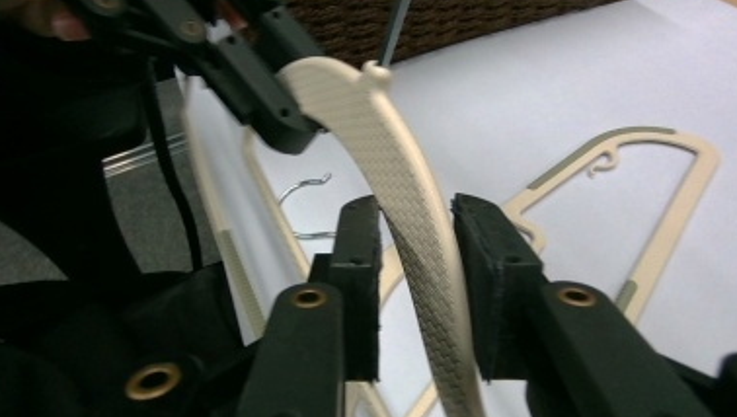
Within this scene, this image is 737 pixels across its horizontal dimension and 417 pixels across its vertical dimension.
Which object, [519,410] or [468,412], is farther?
[519,410]

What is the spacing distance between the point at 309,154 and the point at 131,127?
0.499 feet

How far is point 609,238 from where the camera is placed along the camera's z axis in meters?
0.241

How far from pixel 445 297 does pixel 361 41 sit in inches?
11.34

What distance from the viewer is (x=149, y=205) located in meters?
1.209

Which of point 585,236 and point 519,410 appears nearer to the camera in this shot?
point 519,410

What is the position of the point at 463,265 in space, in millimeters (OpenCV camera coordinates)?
(20, 12, 88)

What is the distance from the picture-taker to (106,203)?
16.06 inches

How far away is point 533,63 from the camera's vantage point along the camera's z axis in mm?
352

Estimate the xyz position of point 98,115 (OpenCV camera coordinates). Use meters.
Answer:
(-0.214, -0.074, 0.339)

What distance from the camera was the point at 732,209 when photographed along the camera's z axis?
9.66 inches

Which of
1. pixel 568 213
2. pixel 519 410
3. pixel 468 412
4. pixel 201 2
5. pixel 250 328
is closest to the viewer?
pixel 468 412

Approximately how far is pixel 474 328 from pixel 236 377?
0.153ft

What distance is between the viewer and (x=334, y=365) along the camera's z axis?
0.056 metres

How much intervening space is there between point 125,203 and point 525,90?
3.974 feet

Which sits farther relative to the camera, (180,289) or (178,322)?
(180,289)

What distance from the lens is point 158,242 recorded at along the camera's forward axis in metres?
1.125

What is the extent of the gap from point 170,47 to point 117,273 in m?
0.416

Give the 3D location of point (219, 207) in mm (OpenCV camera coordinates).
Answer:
(-98, -1, 283)

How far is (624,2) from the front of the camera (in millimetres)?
401

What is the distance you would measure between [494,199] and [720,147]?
16.2cm

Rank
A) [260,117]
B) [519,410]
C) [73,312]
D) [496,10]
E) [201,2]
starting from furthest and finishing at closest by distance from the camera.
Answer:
[496,10] → [73,312] → [519,410] → [201,2] → [260,117]

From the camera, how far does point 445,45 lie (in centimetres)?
37.1
